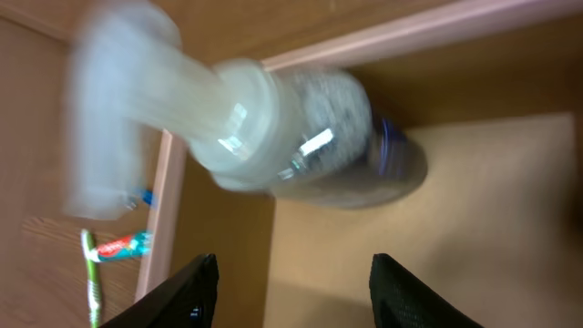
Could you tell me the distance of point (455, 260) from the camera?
0.16m

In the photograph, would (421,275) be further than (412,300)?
Yes

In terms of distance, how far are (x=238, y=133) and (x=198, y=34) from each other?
1.096 ft

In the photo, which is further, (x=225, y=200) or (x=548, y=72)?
(x=225, y=200)

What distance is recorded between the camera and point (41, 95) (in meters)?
0.71

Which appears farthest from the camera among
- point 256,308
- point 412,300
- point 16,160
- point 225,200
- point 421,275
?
point 16,160

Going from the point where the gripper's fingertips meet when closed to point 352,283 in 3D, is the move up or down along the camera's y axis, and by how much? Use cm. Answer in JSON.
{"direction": "down", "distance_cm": 4.4}

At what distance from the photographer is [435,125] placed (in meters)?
0.18

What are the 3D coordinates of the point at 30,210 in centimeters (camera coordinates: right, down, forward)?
(-53.6, 10.0, 60.7)

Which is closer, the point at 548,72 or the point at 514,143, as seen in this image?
the point at 548,72

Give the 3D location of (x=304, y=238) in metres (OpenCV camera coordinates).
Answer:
(0.012, 0.056, 0.221)

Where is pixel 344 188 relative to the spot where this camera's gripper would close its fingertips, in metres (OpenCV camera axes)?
(0.025, -0.023, 0.039)

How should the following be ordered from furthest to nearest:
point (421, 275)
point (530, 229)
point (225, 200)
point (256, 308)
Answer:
point (256, 308) > point (225, 200) > point (421, 275) > point (530, 229)

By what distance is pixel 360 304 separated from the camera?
187 mm

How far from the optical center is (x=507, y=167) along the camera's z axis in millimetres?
158

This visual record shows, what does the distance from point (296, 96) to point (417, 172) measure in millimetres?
109

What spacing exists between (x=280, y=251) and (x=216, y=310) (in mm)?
64

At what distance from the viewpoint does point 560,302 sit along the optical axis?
136 mm

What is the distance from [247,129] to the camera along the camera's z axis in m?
0.10

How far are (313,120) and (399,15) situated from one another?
0.525 ft

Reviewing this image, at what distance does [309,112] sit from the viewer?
0.352 feet

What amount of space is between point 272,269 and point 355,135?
0.16 m

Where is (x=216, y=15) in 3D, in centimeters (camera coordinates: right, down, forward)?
(-8.8, -18.0, 35.8)

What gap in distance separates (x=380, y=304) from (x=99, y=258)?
15.18 inches

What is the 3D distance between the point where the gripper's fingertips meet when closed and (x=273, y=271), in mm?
146

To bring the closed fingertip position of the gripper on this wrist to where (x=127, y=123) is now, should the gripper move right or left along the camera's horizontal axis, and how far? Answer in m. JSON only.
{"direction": "left", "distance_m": 0.042}

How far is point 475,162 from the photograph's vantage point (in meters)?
0.17
